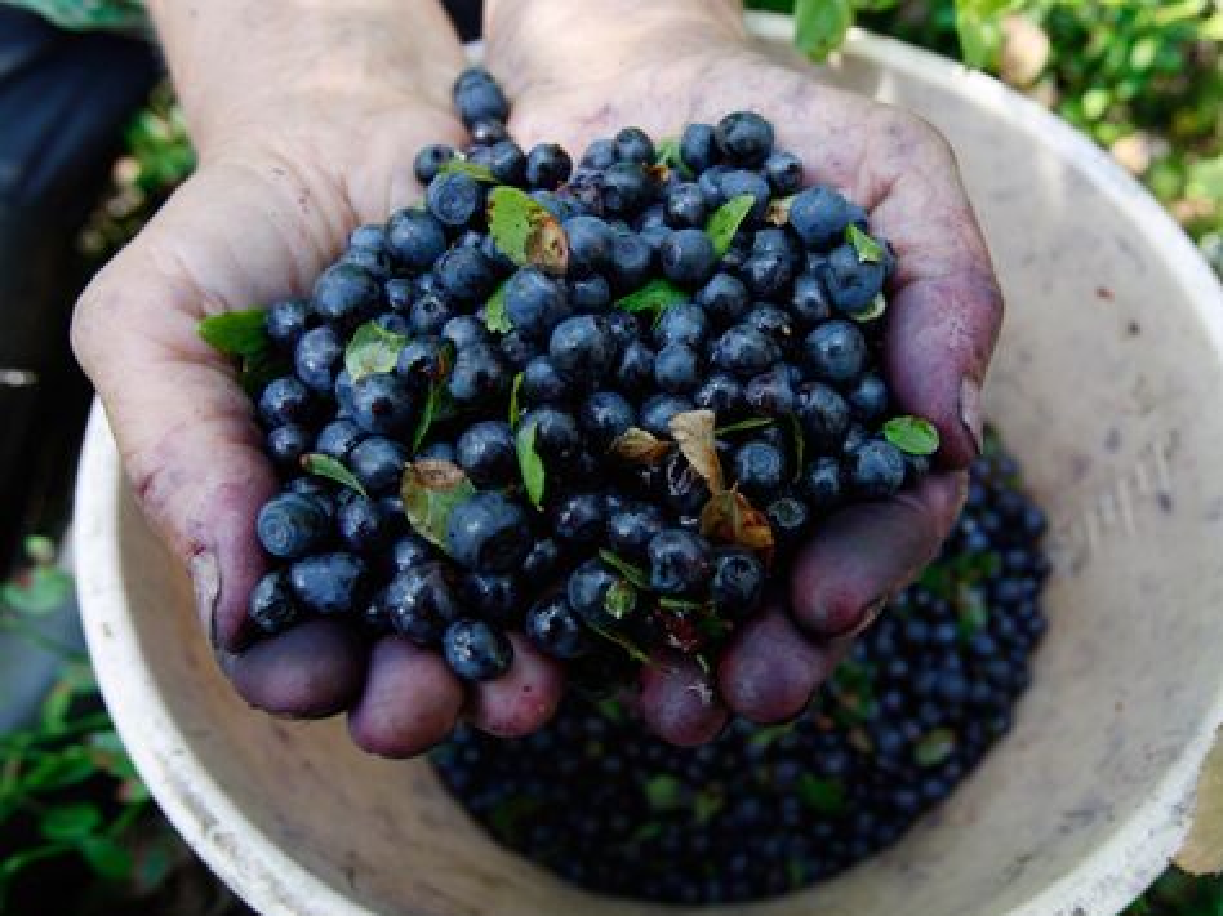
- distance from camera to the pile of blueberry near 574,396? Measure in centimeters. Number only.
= 39.4
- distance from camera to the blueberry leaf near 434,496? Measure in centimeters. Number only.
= 38.6
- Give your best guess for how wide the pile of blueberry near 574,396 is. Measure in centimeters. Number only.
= 13.2
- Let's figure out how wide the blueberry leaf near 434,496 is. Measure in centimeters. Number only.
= 1.3
